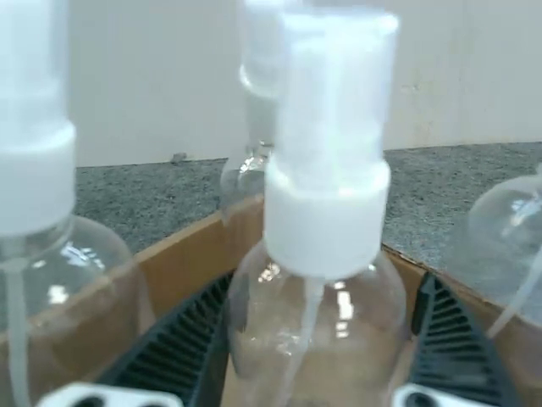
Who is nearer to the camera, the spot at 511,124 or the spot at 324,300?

The spot at 324,300.

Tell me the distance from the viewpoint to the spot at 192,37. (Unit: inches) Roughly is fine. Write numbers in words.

Eleven inches.

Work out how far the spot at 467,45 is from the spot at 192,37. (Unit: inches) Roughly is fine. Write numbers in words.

Eight inches.

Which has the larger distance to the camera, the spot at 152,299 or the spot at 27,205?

The spot at 152,299.

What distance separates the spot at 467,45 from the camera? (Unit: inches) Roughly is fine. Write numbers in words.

Twelve inches.

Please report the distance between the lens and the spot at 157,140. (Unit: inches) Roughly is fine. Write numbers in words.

Twelve inches.

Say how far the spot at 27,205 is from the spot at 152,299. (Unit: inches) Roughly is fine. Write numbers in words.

Four inches.

